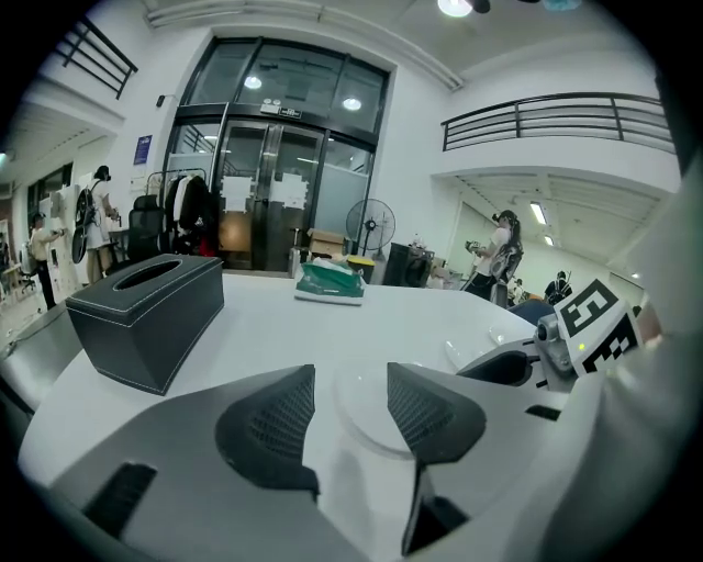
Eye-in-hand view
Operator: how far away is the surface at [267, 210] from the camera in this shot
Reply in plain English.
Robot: I'd estimate 2.34 m.
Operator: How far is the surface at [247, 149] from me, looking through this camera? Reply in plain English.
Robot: Roughly 1.87 m from the viewpoint.
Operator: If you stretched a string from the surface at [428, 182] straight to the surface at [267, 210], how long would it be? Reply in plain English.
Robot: Somewhere around 3.03 m.
